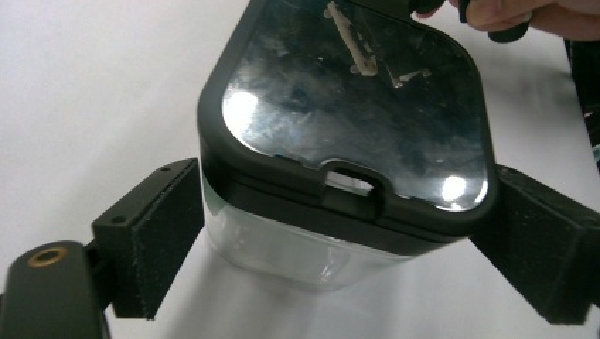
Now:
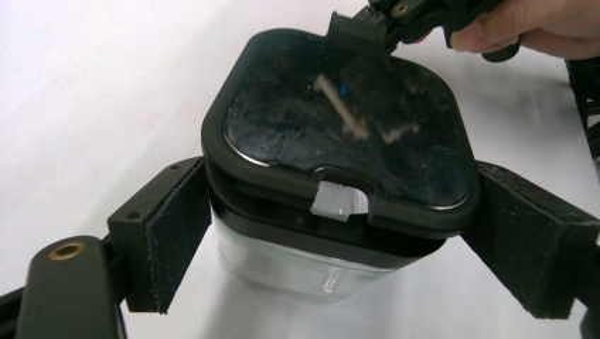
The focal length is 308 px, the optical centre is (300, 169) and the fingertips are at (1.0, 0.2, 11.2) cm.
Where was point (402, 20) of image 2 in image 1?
out of view
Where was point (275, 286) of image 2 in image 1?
[268, 272]
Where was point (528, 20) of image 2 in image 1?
out of view
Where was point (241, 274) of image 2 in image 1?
[230, 258]
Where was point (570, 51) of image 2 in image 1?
[582, 32]
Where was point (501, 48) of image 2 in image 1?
[512, 26]
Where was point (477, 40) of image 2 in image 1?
[495, 12]
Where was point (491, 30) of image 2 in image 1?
[510, 2]
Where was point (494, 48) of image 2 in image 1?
[505, 26]
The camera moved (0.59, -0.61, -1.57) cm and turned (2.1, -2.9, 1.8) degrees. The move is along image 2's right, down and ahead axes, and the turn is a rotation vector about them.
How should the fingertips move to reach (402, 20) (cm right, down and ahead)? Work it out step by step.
In image 1: out of view, so can't triangulate
Depth: about 15.2 cm
Right of the camera = (x - centre x) * depth / focal length = (402 - 300) * 15.2 / 308 = 5.0 cm
Down from the camera = (y - centre y) * depth / focal length = (20 - 169) * 15.2 / 308 = -7.4 cm
Offset = (right, down, depth) - fingertips = (5.0, -7.4, 15.2) - (1.0, 0.2, 11.2) = (4.0, -7.6, 4.0) cm
Is that point where the fingertips would close? no
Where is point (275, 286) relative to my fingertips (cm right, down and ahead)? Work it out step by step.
In image 1: (268, 272)
Lens distortion: small
Corrected for the turn = (268, 272) rotated by (-2.1, 2.9, -1.8) degrees = (287, 285)
Parallax in x = 287 - 275 = 12 px
Pixels from centre = 287 - 300 = -13 px
Depth = (focal length * move right - pixels from centre * move ahead) / parallax = (308 * 0.59 - (-13) * (-1.57)) / 12 = (181.72 - 20.41) / 12 = 161.31 / 12 = 13.4 cm
Right of the camera = (x - centre x) * depth / focal length = (275 - 300) * 13.4 / 308 = -1.1 cm
Down from the camera = (y - centre y) * depth / focal length = (286 - 169) * 13.4 / 308 = 5.1 cm
Offset = (right, down, depth) - fingertips = (-1.1, 5.1, 13.4) - (1.0, 0.2, 11.2) = (-2.1, 4.9, 2.2) cm
Is that point where the fingertips would close? no
